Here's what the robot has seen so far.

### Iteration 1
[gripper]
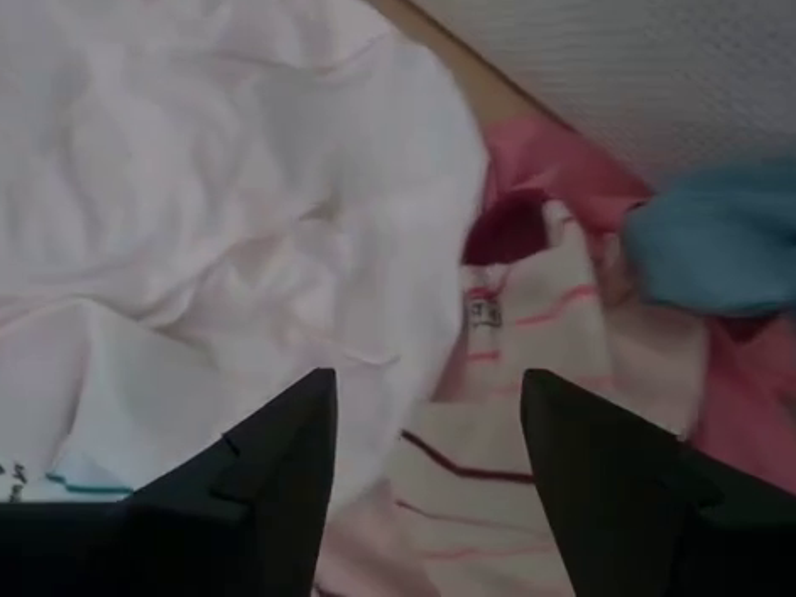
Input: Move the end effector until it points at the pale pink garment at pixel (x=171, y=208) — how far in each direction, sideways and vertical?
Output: Left: 8.1 cm, up: 1.7 cm

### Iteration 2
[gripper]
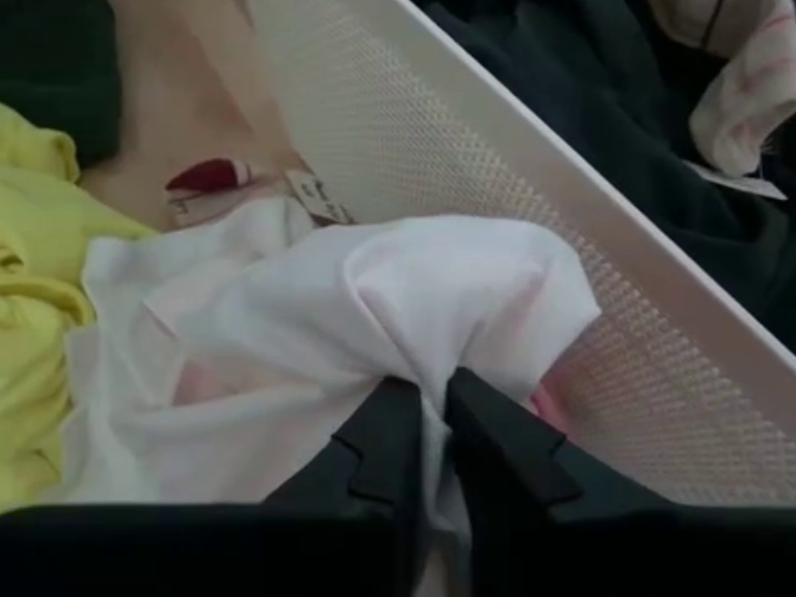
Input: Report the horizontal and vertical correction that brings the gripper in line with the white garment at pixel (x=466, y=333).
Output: Right: 0.7 cm, up: 1.2 cm
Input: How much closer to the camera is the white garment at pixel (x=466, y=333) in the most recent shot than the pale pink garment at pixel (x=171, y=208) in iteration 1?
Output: 8.2 cm
